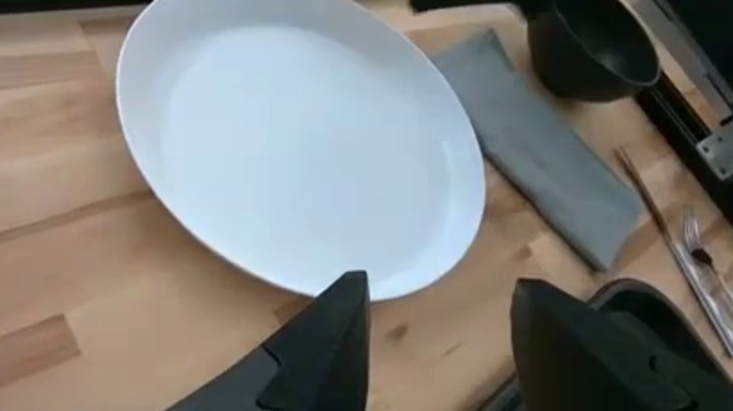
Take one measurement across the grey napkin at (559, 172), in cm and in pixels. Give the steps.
Actual size ≈ 23.7 cm
Opposite edges: (450, 49), (621, 243)
Size in pixels = √((621 - 450)² + (243 - 49)²) = 259 px
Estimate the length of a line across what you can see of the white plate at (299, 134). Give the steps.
Actual size ≈ 25.7 cm
Opposite edges: (135, 21), (464, 252)
Size in pixels = √((464 - 135)² + (252 - 21)²) = 402 px
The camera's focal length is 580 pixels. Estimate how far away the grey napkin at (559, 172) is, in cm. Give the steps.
Depth = focal length · actual size / size in pixels = 580 · 23.7 / 259 = 53.1 cm
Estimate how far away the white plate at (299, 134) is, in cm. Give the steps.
Depth = focal length · actual size / size in pixels = 580 · 25.7 / 402 = 37.1 cm
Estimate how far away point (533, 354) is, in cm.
9.2
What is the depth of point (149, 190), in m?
0.334
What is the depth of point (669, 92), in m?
0.718
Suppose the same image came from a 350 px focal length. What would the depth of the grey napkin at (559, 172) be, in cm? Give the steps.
Depth = focal length · actual size / size in pixels = 350 · 23.7 / 259 = 32.0 cm
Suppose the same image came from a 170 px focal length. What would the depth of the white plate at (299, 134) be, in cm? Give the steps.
Depth = focal length · actual size / size in pixels = 170 · 25.7 / 402 = 10.9 cm
